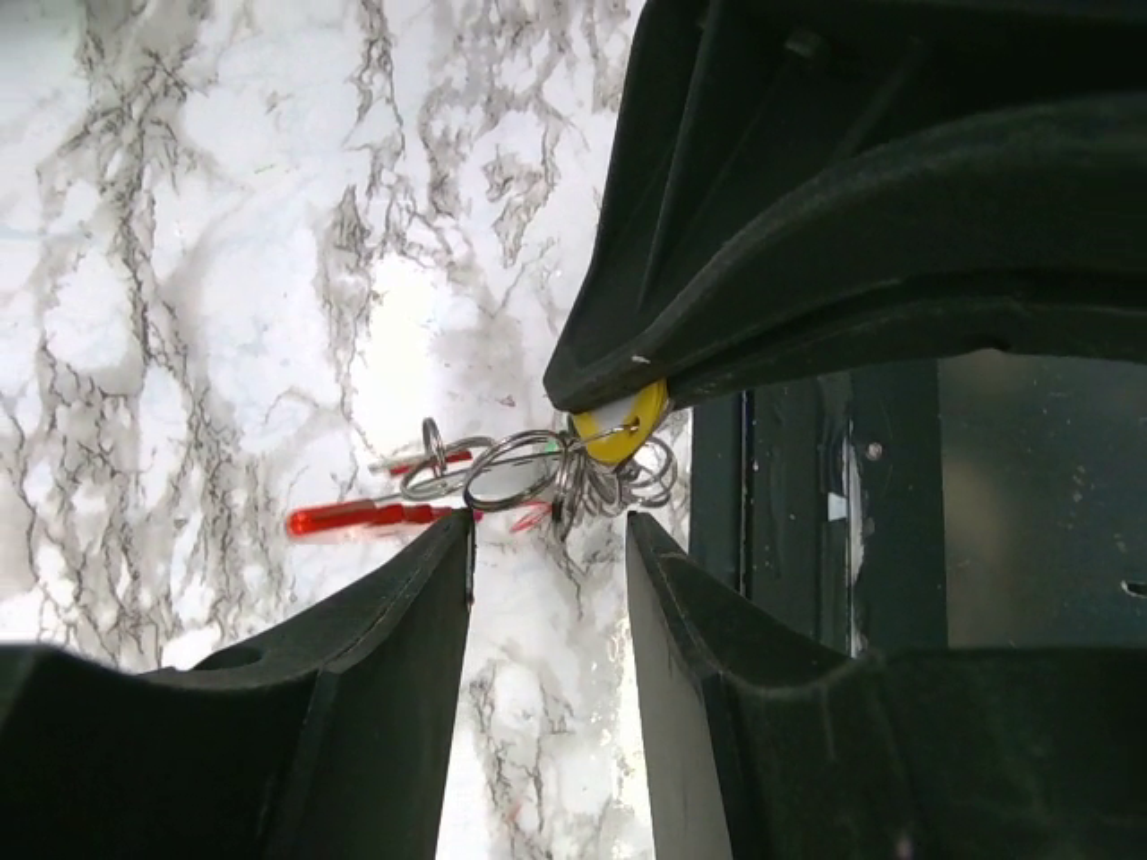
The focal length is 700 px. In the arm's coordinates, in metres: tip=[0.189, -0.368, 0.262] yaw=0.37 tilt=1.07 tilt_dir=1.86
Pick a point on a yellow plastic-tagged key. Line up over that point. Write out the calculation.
Yellow plastic-tagged key: at (638, 412)
Spot straight below the gripper: (505, 555)
Offset right in the picture ≈ 0.013 m
Offset up in the picture ≈ 0.019 m
Picture right, in the arm's axes = (cos(yaw), sin(yaw)) = (cos(0.37), sin(0.37)) = (0.932, 0.362)
Picture up, in the arm's axes = (-sin(yaw), cos(yaw)) = (-0.362, 0.932)
Move = offset right · picture right + offset up · picture up = 0.013 · (0.932, 0.362) + 0.019 · (-0.362, 0.932) = (0.005, 0.022) m
Target = tip + move = (0.189, -0.368) + (0.005, 0.022) = (0.194, -0.346) m
Length of the move = √(0.005² + 0.022²) = 0.023 m
Lined up to begin with (within 0.02 m)? 0.023 ≥ 0.02, so no
